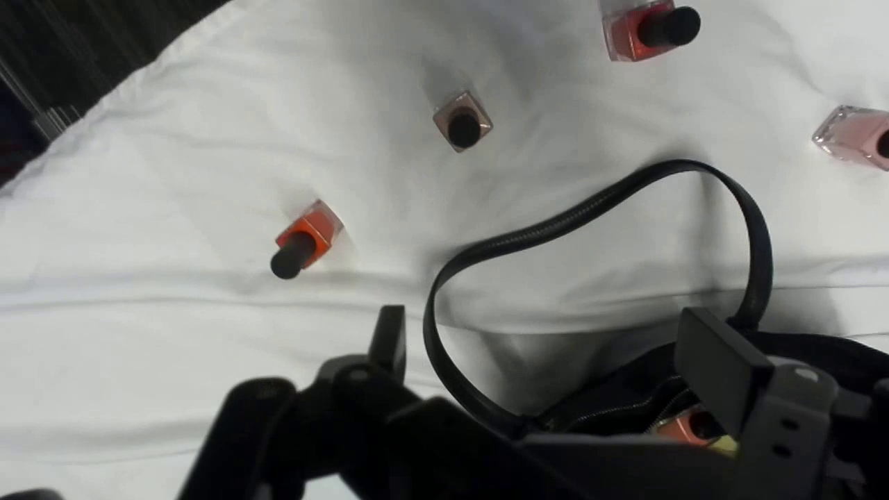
> Judging by the image, how wide do you think the red bottle at <307, 238> is? Report lengths in millimetres. Answer in JSON.
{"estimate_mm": 27}
> Quick one: depth of the white cloth at <273, 117>? Report lengths in millimetres. Answer in JSON.
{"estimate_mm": 332}
> What is the distance between the camera and the red bottle at <307, 238>? Report lengths in millimetres. Answer in JSON.
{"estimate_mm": 315}
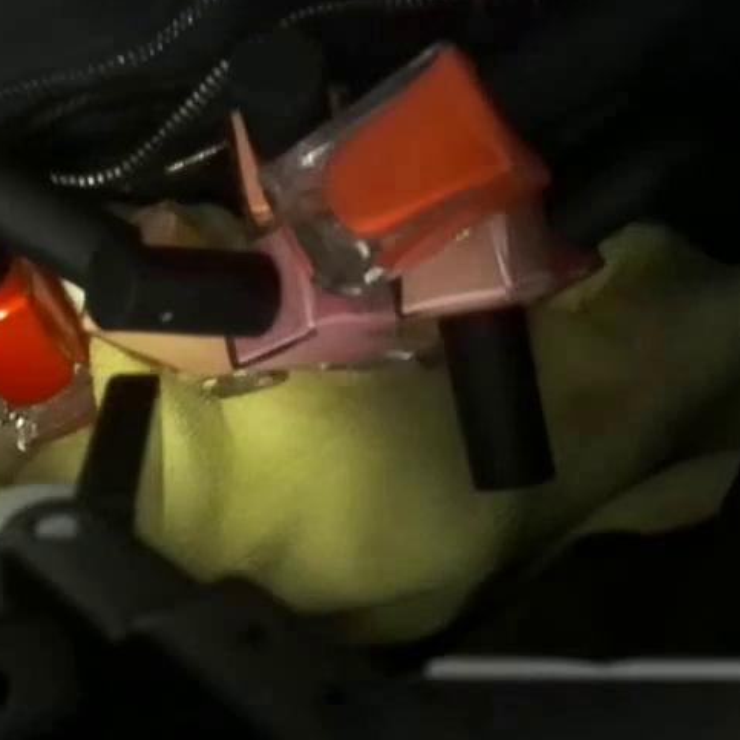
> Judging by the image, how wide do you think the long black cap at <489, 345> is? Report lengths in millimetres. Answer in JSON.
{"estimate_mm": 17}
> Quick one: depth of the long black cap at <489, 345>? Report lengths in millimetres. Answer in JSON.
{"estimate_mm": 215}
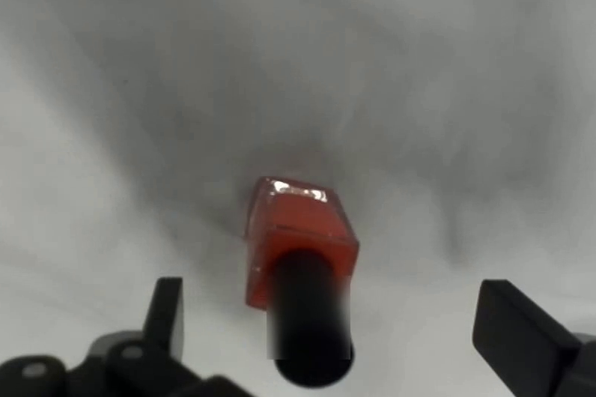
> Judging by the image, how wide do you think the black cylindrical cap at <313, 350> is? Report lengths in millimetres. Answer in JSON.
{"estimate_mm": 17}
> Quick one: depth of the black cylindrical cap at <313, 350>? Report lengths in millimetres. Answer in JSON.
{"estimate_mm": 118}
